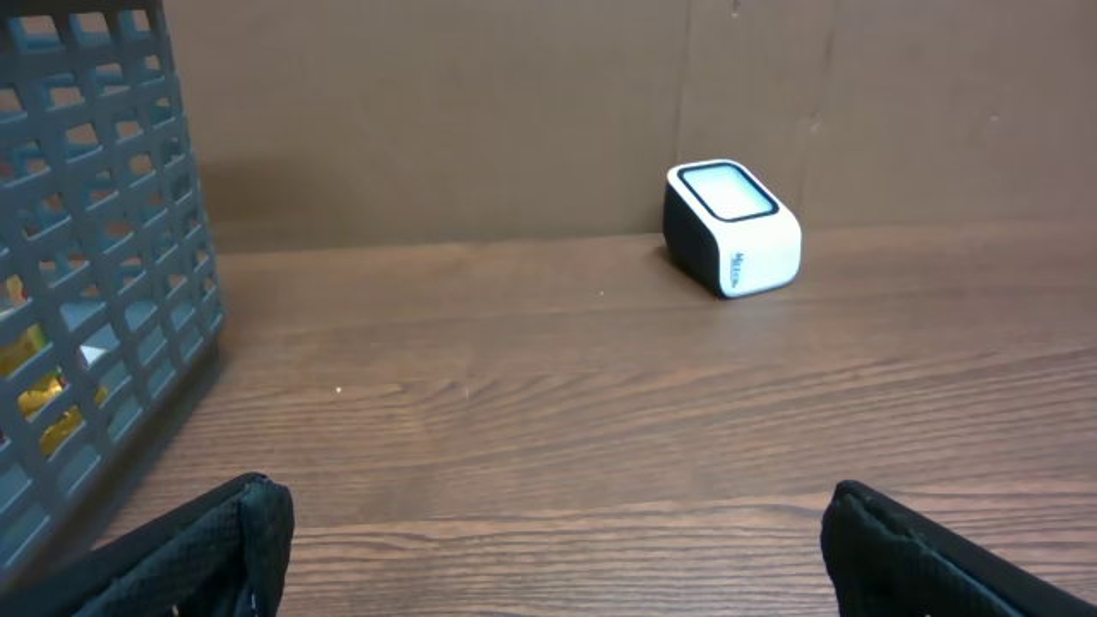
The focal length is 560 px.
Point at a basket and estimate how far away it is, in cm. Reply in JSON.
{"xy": [103, 257], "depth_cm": 27.5}
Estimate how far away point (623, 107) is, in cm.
56.6
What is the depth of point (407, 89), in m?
0.56
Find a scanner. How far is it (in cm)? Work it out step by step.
Position in the image: (734, 228)
Endpoints: (662, 229), (801, 229)
Size in the image = 801 − 662 = 139 px
Physical size ≈ 12.4 cm
Depth = focal length × physical size / size in the image = 560 × 12.4 / 139 = 50.0 cm
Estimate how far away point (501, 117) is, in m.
0.57
